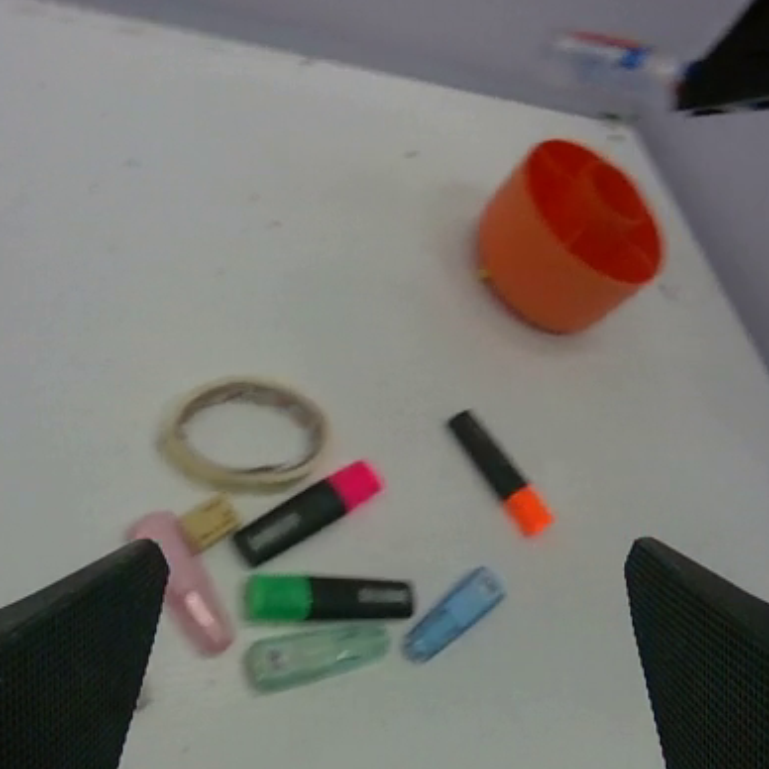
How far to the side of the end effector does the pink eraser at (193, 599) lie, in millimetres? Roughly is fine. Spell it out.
One hundred eighteen millimetres left
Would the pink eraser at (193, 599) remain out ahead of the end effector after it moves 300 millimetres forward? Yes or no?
No
